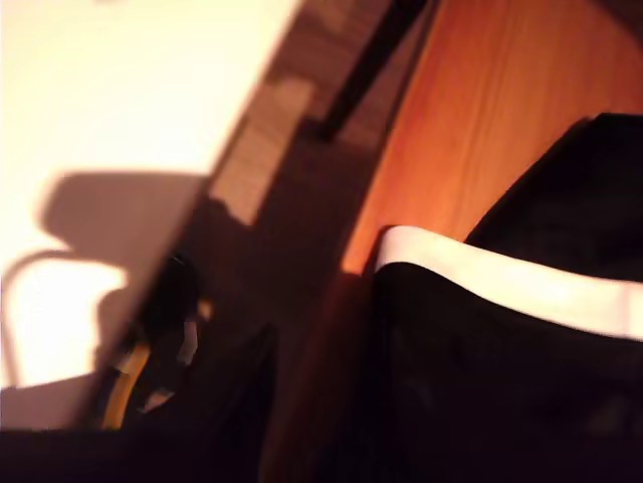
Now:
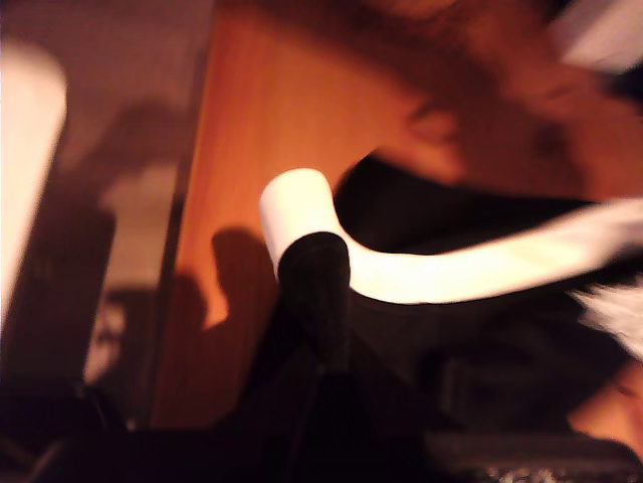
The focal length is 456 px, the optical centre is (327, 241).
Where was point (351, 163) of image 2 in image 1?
[581, 122]
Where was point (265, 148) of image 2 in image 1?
[499, 76]
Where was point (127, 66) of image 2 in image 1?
out of view
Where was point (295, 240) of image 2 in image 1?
moved
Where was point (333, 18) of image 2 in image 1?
out of view
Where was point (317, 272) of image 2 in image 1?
moved
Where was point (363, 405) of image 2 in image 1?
on the gripper
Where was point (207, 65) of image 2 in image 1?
out of view
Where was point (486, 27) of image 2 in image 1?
out of view
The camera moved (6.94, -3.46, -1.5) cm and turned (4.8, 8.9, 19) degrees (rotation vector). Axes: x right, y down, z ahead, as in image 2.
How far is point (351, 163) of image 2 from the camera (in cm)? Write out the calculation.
In image 1: (581, 122)
Lens distortion: small
With the camera's turn undone = (581, 122) rotated by (-4.8, -8.9, -19) degrees = (451, 109)
Disparity in x = 451 - 351 = 100 px
Pixels from centre = 451 - 327 = 124 px
Depth = (focal length × move right - pixels from centre × move ahead) / disparity = (456 × 6.94 - 124 × (-1.5)) / 100 = (3164.64 - (-186)) / 100 = 3350.64 / 100 = 33.5 cm
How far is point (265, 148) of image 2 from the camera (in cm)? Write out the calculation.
In image 1: (499, 76)
Lens distortion: small
With the camera's turn undone = (499, 76) rotated by (-4.8, -8.9, -19) degrees = (367, 90)
Disparity in x = 367 - 265 = 102 px
Pixels from centre = 367 - 327 = 40 px
Depth = (focal length × move right - pixels from centre × move ahead) / disparity = (456 × 6.94 - 40 × (-1.5)) / 102 = (3164.64 - (-60)) / 102 = 3224.64 / 102 = 31.6 cm
